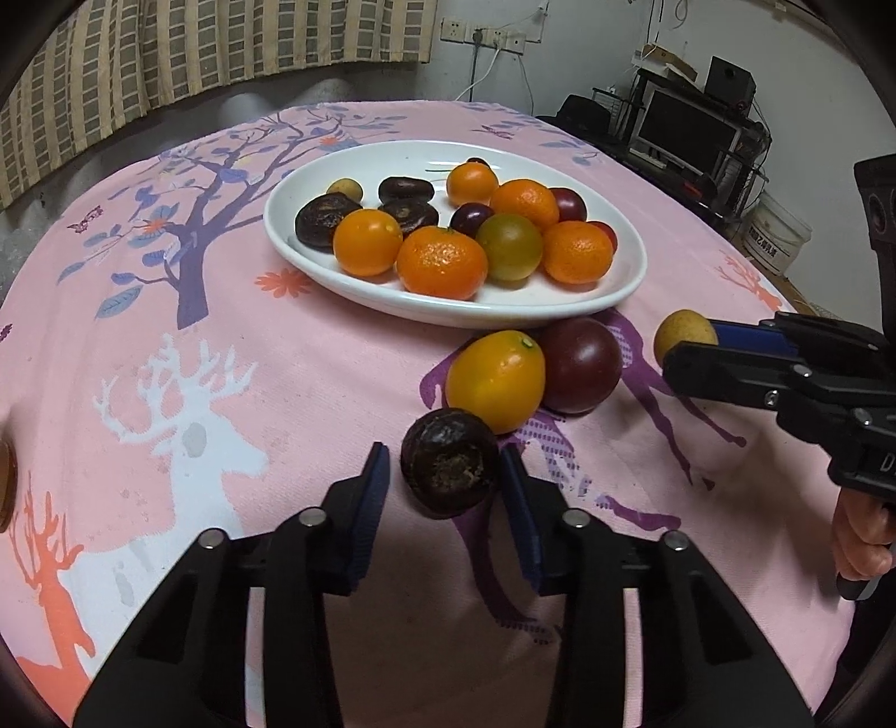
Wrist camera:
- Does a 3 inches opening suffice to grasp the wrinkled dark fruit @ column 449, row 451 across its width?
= yep
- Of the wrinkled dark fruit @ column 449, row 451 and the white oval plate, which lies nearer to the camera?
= wrinkled dark fruit
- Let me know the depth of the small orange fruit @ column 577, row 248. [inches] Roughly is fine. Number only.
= 7
